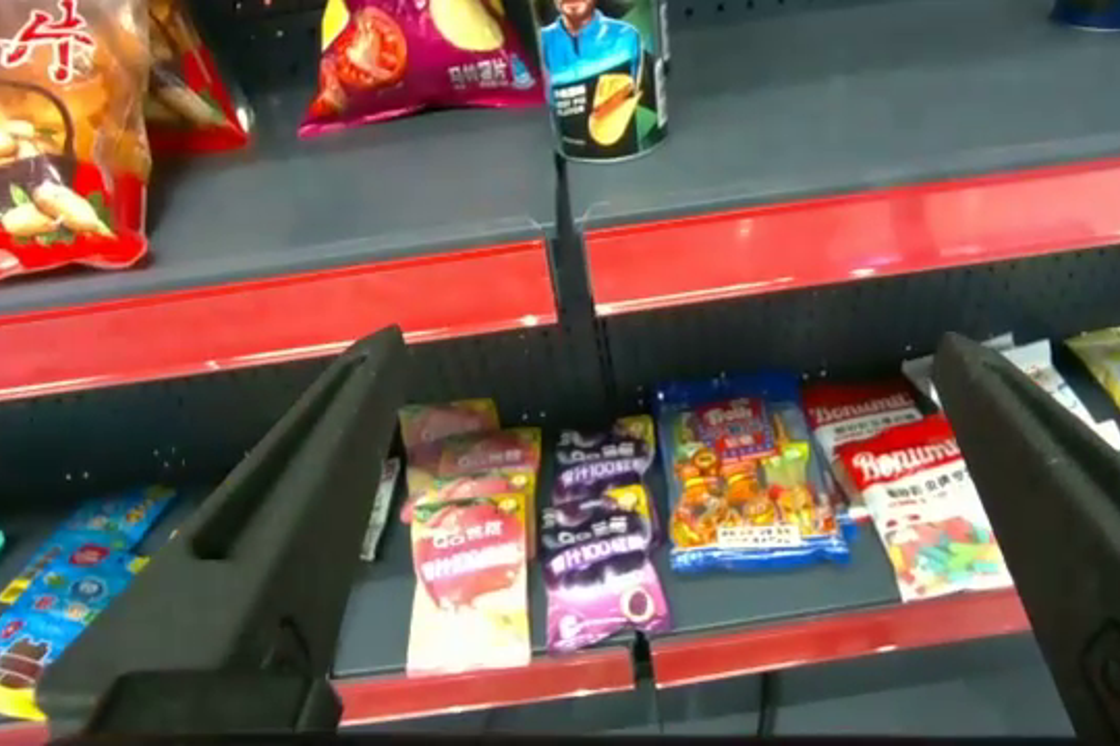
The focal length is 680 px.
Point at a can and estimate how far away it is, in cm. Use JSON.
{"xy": [598, 34], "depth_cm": 33.8}
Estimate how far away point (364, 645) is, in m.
0.626
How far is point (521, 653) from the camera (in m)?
0.591
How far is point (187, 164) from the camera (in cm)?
46.0
